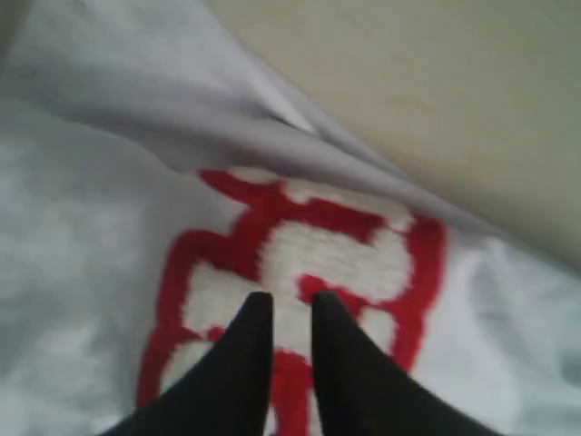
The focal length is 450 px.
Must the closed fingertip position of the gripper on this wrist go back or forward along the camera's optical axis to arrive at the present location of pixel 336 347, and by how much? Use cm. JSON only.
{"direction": "back", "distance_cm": 3.3}

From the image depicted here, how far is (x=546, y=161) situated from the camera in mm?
172

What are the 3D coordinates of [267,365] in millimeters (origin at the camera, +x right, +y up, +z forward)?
(-5, -37, 100)

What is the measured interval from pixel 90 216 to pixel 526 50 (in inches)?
7.28

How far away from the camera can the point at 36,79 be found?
0.599 feet

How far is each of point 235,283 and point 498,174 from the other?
108mm

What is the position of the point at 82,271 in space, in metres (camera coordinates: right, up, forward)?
(-0.087, -0.030, 0.189)

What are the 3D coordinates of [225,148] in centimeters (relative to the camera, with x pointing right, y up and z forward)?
(-2.6, 2.1, 18.3)

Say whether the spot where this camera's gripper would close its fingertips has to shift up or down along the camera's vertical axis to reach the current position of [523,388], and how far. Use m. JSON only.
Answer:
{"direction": "down", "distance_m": 0.039}

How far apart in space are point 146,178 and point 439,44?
128 millimetres

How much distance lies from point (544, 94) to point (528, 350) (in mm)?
98

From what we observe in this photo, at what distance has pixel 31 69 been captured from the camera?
0.598ft

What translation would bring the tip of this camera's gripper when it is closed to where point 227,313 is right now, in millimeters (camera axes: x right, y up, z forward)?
(-24, -8, 44)

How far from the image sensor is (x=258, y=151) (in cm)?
18.1

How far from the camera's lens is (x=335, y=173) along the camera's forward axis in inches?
6.96

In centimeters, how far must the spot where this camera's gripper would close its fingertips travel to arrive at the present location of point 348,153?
8.1

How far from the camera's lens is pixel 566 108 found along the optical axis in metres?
0.172

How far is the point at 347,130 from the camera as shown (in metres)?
0.175

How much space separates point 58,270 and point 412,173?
15.1 cm

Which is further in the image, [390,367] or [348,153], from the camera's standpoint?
[348,153]

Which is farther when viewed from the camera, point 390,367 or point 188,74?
point 188,74

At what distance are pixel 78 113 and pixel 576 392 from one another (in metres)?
0.223

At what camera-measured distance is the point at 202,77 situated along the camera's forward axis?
0.180 metres

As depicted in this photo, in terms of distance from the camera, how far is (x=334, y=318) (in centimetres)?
9.9
